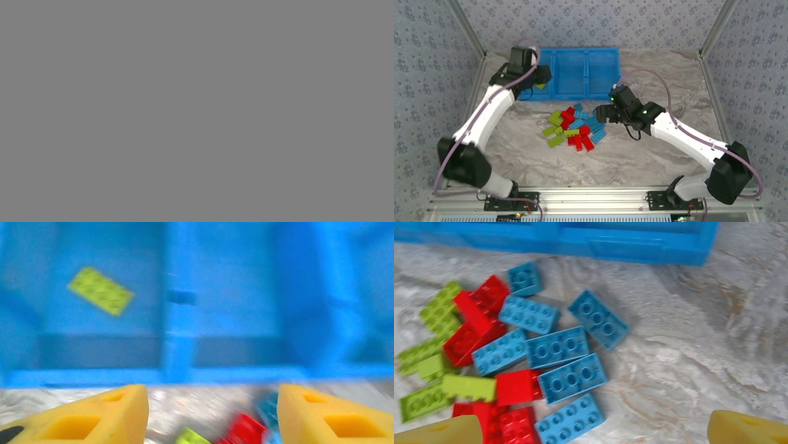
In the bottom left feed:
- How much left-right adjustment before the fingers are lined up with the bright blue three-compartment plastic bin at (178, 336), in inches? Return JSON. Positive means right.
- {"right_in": -1.0}
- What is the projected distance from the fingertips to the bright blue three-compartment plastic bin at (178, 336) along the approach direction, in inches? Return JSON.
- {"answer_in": 4.7}
